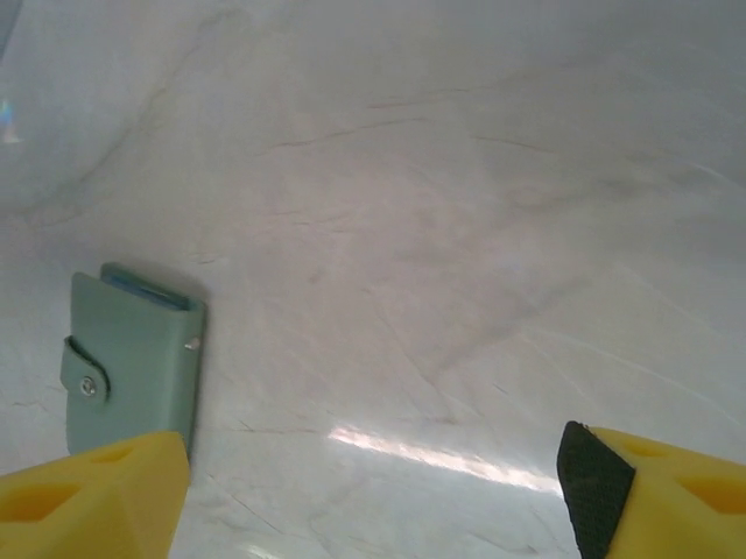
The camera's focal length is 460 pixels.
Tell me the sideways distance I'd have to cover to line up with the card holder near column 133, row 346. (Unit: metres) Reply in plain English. Roughly 0.113 meters to the left for the card holder near column 133, row 346.
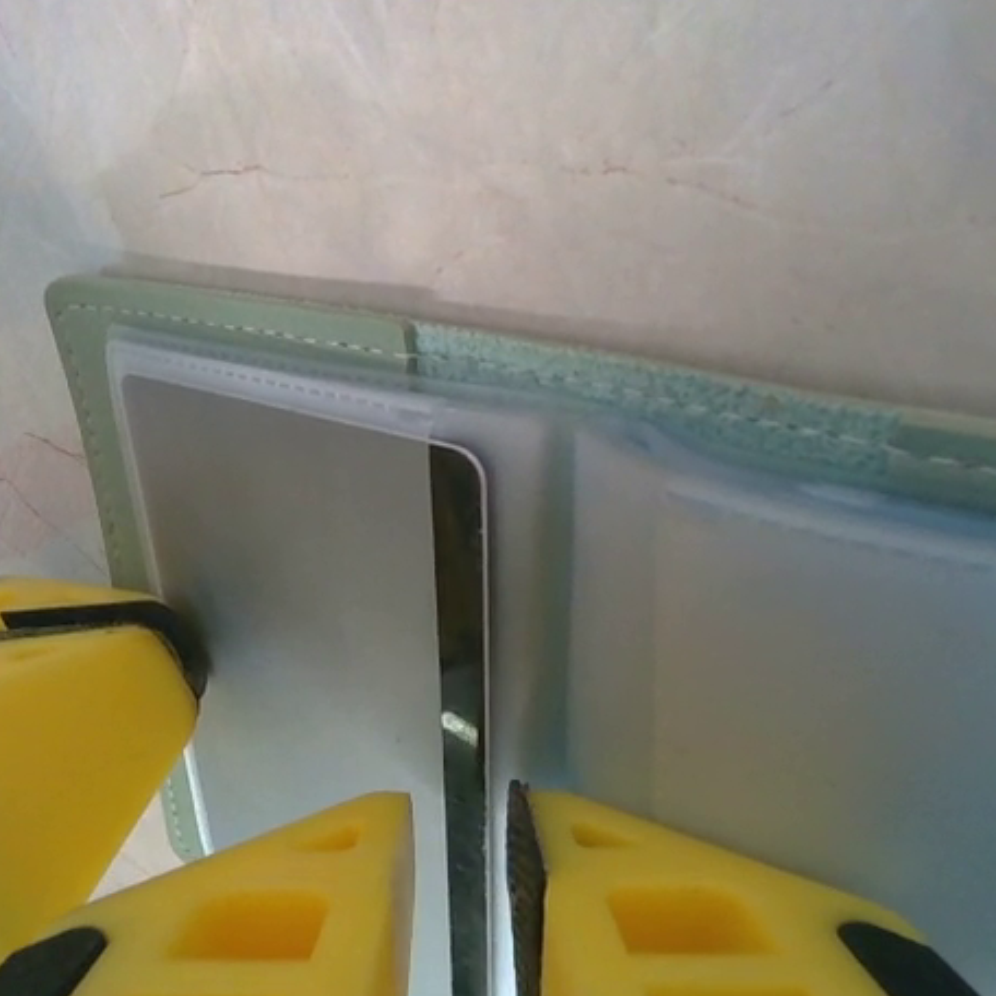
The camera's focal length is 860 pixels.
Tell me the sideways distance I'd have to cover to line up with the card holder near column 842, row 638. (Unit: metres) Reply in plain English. Roughly 0.029 meters to the right for the card holder near column 842, row 638.
